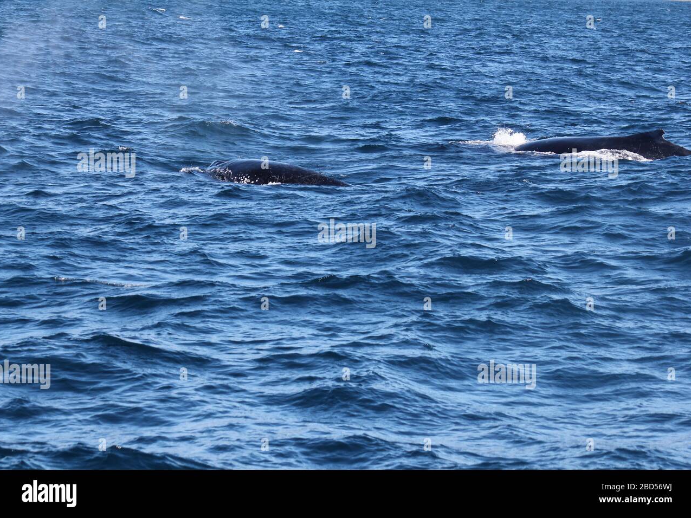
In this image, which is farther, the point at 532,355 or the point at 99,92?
the point at 99,92

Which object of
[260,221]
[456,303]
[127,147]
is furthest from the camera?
[127,147]

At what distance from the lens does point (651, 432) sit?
1320 cm

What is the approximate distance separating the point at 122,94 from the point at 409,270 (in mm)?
25955

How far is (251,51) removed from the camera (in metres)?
59.5

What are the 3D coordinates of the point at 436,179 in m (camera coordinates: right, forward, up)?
(2.61, 27.92, 2.28)

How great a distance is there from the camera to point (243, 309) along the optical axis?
685 inches

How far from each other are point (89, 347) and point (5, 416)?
242cm

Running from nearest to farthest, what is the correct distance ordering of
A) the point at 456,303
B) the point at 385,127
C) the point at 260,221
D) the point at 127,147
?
1. the point at 456,303
2. the point at 260,221
3. the point at 127,147
4. the point at 385,127

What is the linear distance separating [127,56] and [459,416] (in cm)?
4423

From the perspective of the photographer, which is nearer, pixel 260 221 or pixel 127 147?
pixel 260 221

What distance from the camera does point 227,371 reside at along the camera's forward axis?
14.7 m

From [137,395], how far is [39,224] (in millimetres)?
9834

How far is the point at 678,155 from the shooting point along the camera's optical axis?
31.1 metres

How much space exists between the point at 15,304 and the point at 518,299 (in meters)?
9.17

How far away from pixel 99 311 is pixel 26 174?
1154 centimetres

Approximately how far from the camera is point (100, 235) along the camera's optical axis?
2170cm

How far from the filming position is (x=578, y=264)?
2062 cm

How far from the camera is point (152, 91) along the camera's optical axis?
43575 millimetres

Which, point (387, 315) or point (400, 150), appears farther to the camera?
point (400, 150)

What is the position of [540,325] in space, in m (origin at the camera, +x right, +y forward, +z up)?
(3.43, 17.14, -1.17)

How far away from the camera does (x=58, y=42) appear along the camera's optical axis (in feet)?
193

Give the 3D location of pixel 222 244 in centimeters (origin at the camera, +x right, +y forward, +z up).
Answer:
(-270, 2135, 31)
